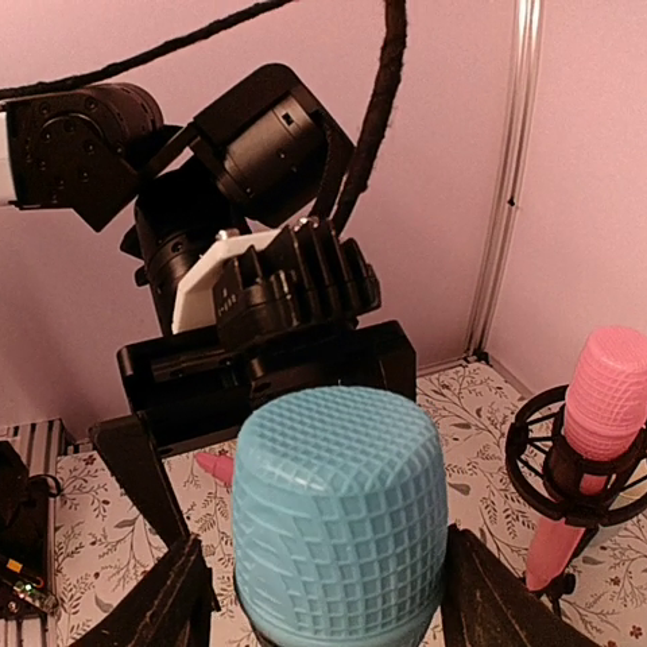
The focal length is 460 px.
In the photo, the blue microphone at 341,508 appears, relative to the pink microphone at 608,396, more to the left.
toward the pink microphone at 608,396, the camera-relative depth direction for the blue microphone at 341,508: farther
